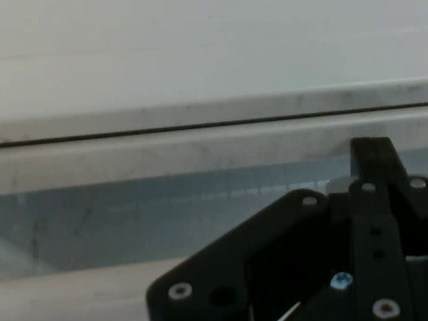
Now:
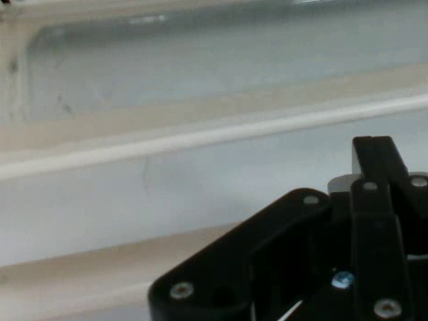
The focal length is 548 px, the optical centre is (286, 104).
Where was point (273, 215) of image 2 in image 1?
on the gripper
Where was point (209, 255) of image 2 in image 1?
on the gripper
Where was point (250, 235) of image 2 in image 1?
on the gripper
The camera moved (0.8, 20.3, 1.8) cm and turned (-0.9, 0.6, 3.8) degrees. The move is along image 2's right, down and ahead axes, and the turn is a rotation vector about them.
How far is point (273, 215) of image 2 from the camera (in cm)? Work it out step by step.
Match in image 1: it moves with the camera, so can't triangulate
Estimated depth ≈ 13.4 cm
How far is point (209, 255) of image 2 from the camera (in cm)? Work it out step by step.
Match in image 1: it moves with the camera, so can't triangulate
Estimated depth ≈ 12.0 cm
